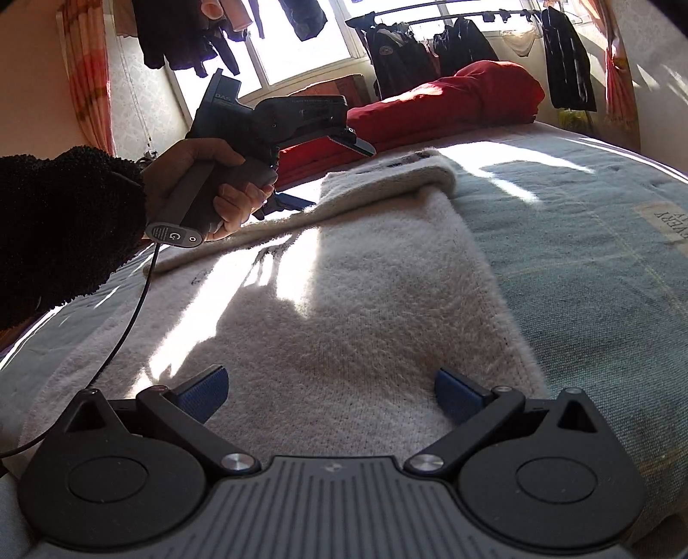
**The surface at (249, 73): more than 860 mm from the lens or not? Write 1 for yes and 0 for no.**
1

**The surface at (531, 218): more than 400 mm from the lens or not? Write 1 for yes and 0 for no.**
0

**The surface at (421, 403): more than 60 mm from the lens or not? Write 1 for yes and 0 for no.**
1

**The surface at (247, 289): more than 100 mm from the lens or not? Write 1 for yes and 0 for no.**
1

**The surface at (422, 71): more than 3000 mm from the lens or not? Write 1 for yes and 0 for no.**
0

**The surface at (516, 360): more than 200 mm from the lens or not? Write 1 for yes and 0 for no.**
0

